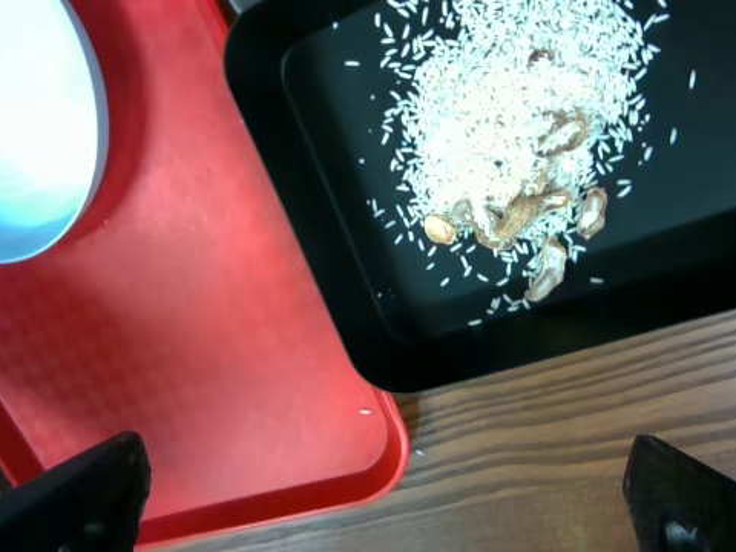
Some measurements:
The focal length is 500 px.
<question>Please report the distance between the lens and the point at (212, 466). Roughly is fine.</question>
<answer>34 cm</answer>
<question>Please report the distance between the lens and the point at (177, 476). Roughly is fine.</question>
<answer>35 cm</answer>
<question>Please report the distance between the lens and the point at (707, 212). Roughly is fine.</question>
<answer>22 cm</answer>
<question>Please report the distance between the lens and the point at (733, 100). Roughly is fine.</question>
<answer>21 cm</answer>
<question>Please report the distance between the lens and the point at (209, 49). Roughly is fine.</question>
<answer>25 cm</answer>
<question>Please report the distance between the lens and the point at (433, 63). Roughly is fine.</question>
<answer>23 cm</answer>
